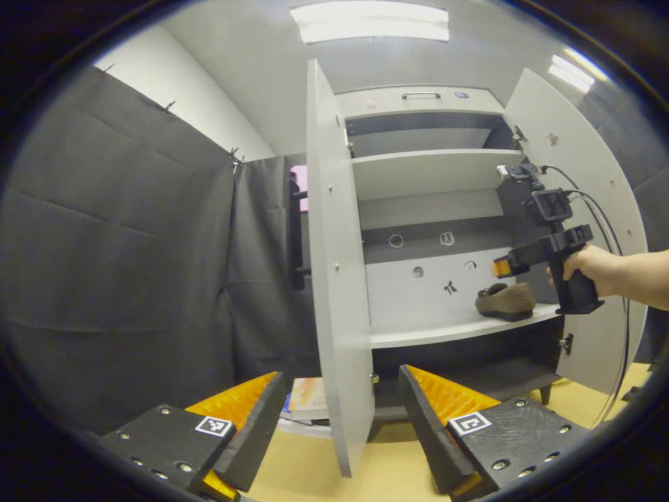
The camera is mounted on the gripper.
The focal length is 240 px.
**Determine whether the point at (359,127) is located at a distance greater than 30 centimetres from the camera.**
yes

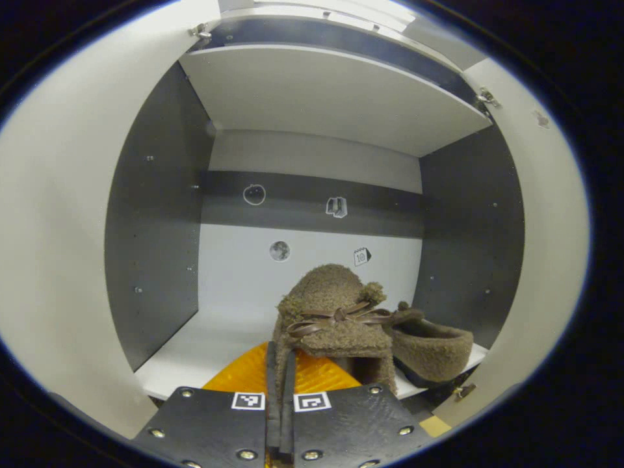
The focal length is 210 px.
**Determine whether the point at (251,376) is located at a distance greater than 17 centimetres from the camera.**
no

